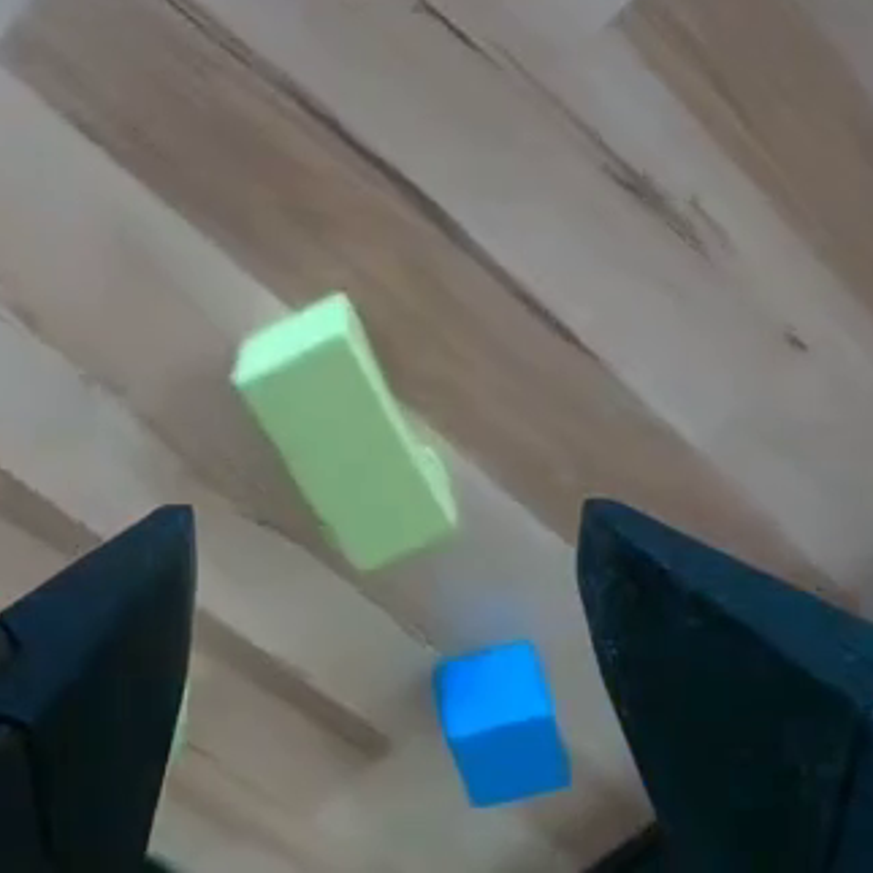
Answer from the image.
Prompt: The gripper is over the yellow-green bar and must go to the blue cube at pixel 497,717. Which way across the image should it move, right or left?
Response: Right

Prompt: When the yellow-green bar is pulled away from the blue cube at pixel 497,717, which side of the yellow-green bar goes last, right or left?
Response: Right

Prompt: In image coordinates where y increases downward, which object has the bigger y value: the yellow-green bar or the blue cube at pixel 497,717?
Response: The blue cube

